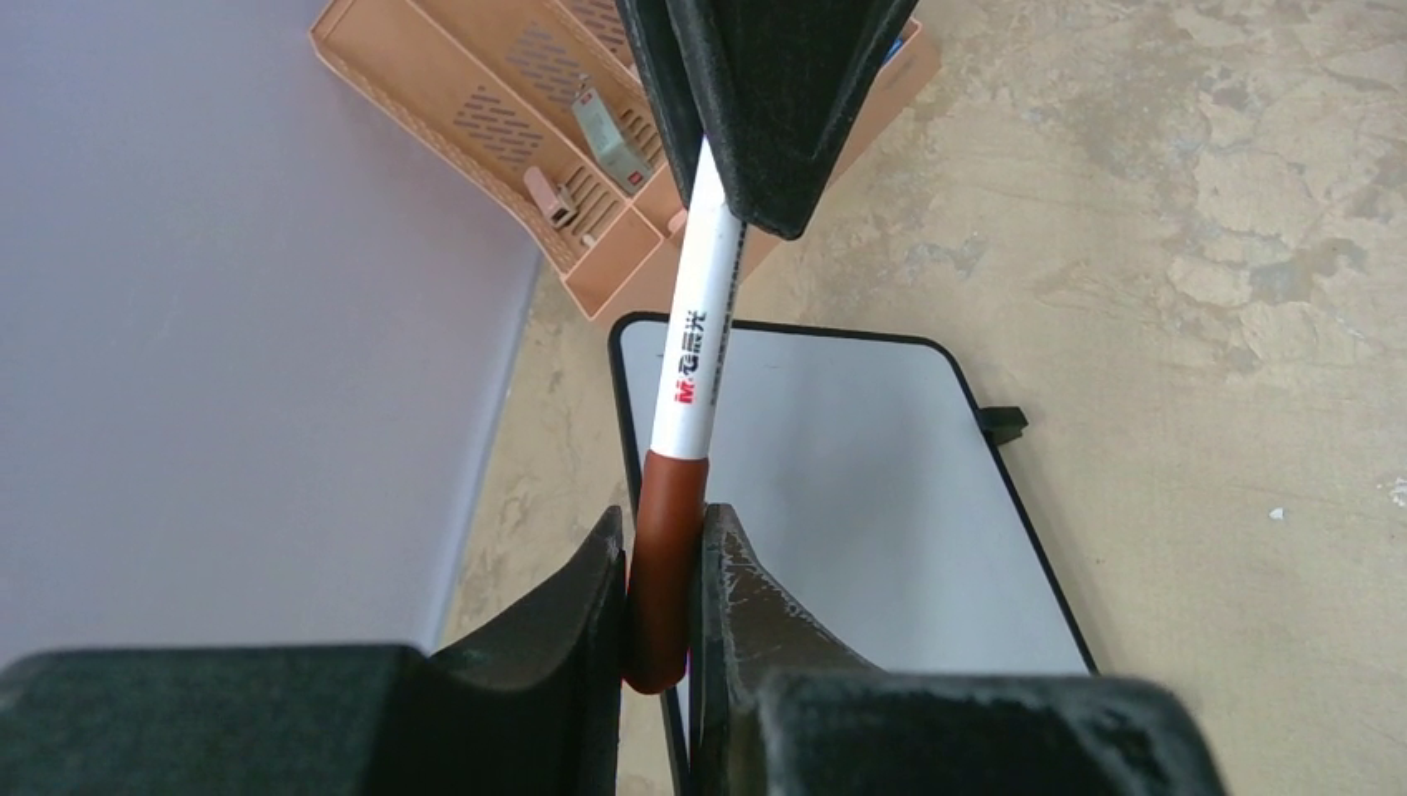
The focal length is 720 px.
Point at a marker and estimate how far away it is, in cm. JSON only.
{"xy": [710, 252], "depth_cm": 11.3}
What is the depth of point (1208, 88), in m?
0.423
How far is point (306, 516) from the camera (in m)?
0.581
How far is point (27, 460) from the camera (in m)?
0.447
